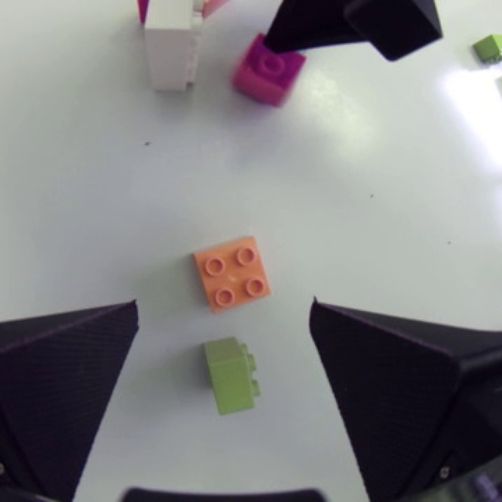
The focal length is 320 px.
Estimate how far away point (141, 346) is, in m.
0.167
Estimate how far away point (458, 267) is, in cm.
19.7
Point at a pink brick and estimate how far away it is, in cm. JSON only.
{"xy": [268, 70], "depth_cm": 14.7}
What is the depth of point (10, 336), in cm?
5.4
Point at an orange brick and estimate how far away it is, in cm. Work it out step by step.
Pixel: (227, 262)
Endpoints: (202, 283), (262, 265)
Apparent span = √((262 − 202)² + (283 − 265)²) = 63 px
Physical span ≈ 3.2 cm
Depth = focal length × physical span ÷ apparent span = 320 × 3.2 ÷ 63 = 16.3 cm
